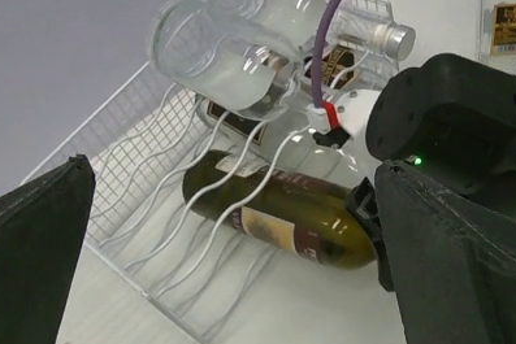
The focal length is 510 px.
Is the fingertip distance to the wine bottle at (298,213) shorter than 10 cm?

no

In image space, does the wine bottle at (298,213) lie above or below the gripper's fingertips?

below

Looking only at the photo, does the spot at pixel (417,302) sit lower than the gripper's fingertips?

yes

